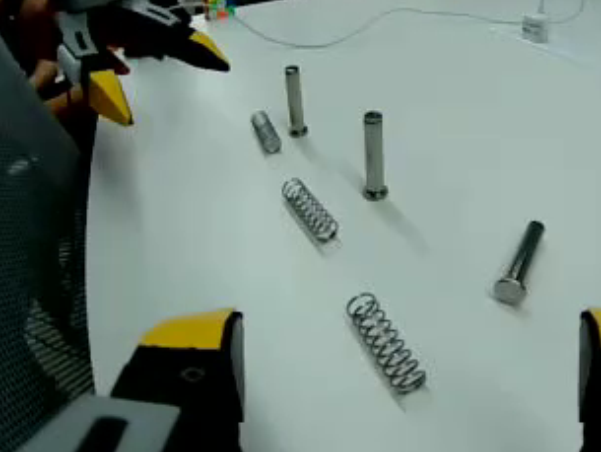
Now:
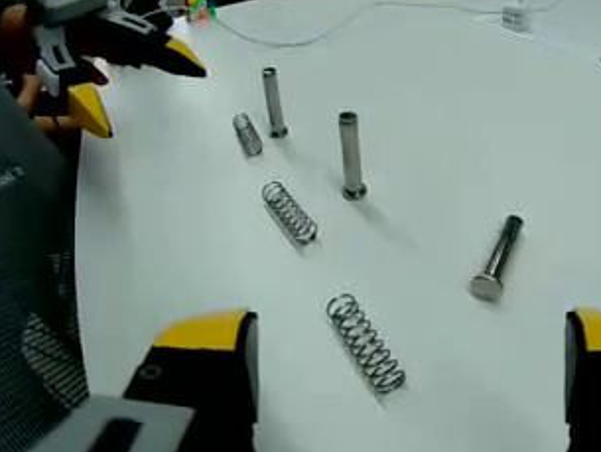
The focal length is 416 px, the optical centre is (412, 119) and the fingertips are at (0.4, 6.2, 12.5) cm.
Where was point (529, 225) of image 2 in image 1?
[549, 231]
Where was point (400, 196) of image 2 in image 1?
[421, 198]
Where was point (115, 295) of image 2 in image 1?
[125, 287]
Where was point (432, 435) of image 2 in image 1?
[450, 436]
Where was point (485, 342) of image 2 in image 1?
[505, 345]
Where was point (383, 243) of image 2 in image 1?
[402, 244]
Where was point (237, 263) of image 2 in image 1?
[252, 260]
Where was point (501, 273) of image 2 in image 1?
[523, 277]
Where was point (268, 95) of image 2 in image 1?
[290, 93]
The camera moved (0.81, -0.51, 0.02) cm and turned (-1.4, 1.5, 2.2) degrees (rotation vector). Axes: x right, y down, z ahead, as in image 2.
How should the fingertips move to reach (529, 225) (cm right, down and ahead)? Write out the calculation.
Same point in image 1: (549, 231)
Lens distortion: too large to triangulate
Depth ~ 24.4 cm
Right of the camera ~ 7.2 cm
Down from the camera ~ 6.6 cm
Offset = (right, down, depth) - fingertips = (7.2, 6.6, 24.4) - (0.4, 6.2, 12.5) = (6.8, 0.4, 11.9) cm
Between the fingers? no
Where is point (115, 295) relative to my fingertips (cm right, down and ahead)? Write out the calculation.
Same point in image 1: (125, 287)
Lens distortion: too large to triangulate
Depth ~ 17.9 cm
Right of the camera ~ -17.2 cm
Down from the camera ~ 10.1 cm
Offset = (right, down, depth) - fingertips = (-17.2, 10.1, 17.9) - (0.4, 6.2, 12.5) = (-17.6, 3.9, 5.4) cm
Between the fingers? no
